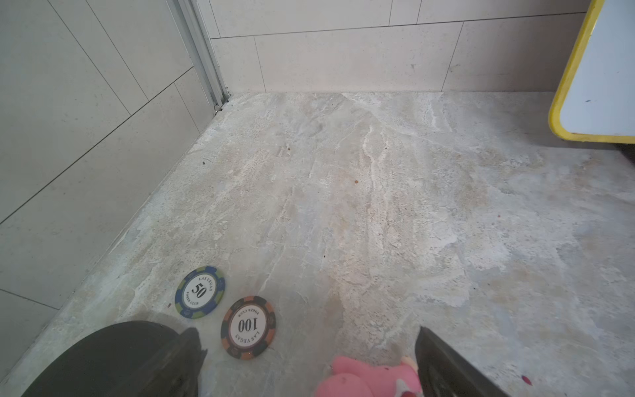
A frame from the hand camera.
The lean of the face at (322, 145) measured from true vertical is 90 deg.
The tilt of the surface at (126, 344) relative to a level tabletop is 11 deg.
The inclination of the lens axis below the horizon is 48 deg.
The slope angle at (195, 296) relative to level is 1 deg.
